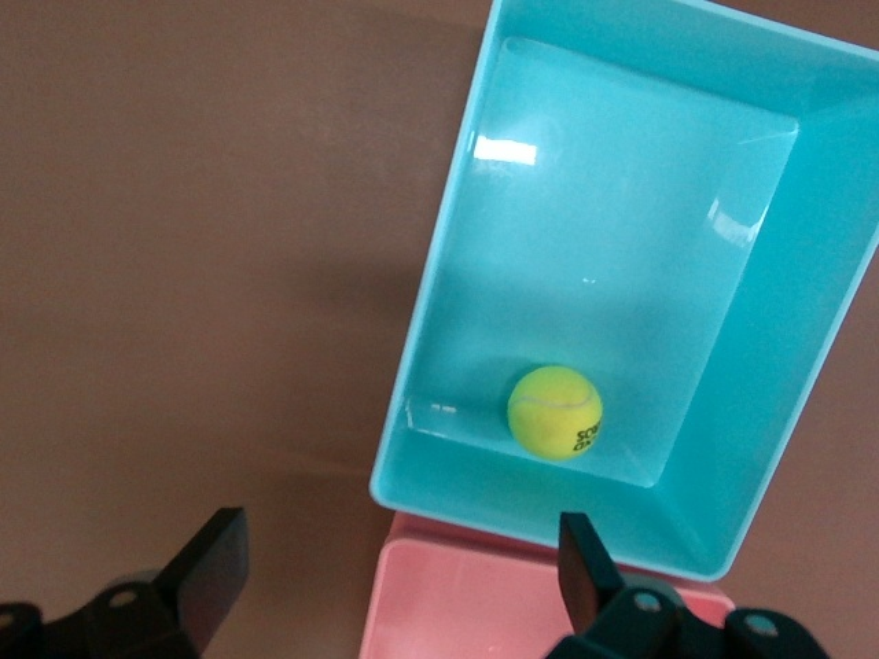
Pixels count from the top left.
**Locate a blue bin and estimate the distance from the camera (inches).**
(625,220), 15.4 inches

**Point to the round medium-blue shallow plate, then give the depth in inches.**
I don't see any round medium-blue shallow plate in this image.

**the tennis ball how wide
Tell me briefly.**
About 2.6 inches across.

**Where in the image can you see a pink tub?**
(508,606)

